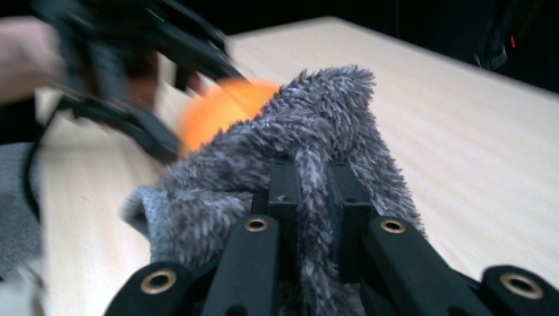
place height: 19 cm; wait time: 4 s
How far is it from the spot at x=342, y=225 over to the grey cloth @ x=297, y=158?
2.8 cm.
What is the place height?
The place height is 19 cm.
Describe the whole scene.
A black gripper in the foreground is holding a fuzzy grey cloth above a pale wood-look table. Behind it are a blurry orange object and another black device, with part of a hand or arm at the left. The background beyond the table is dark.
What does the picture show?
It shows a black gripper pinching a fluffy grey cloth over a light-coloured table, with a blurred orange object behind it.
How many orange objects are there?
There is one orange object.
